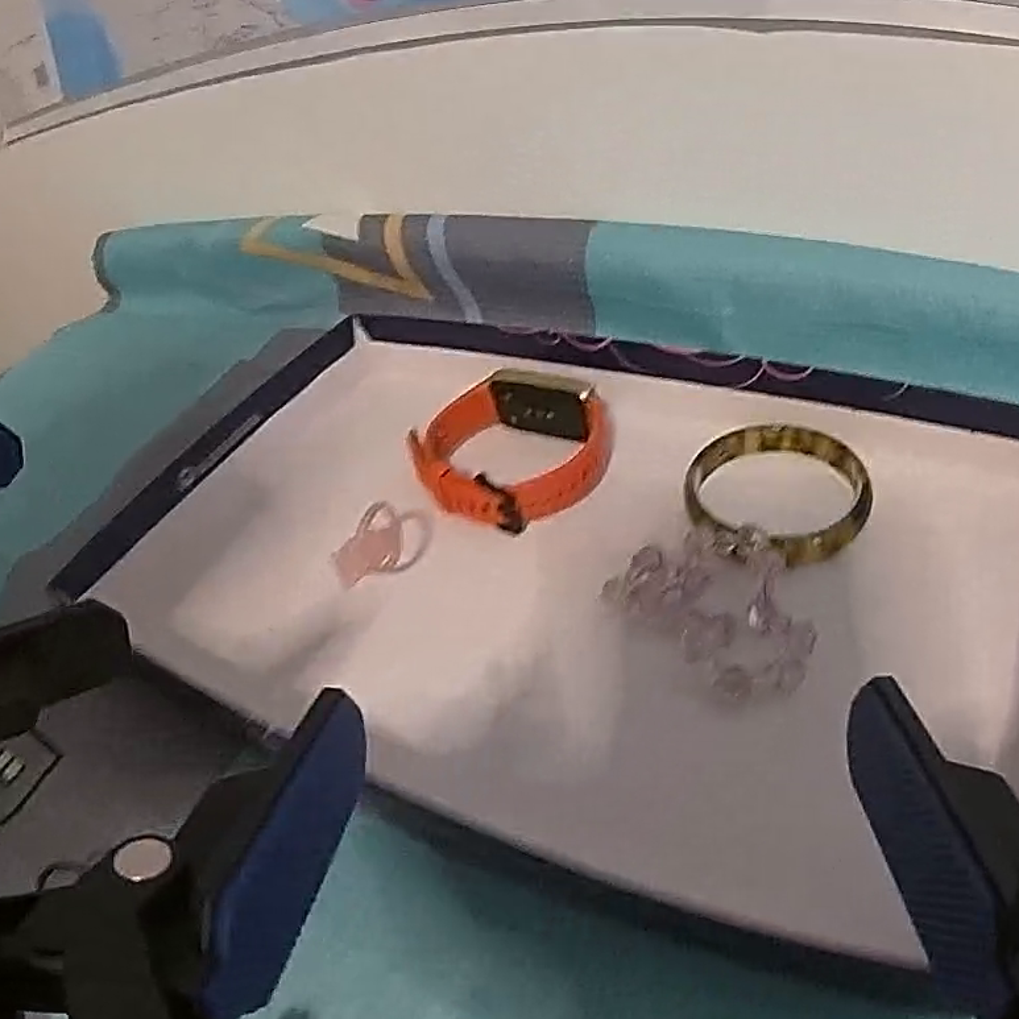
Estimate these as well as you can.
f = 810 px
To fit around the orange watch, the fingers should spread 6.7 centimeters.
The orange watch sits 29.4 centimeters from the camera.
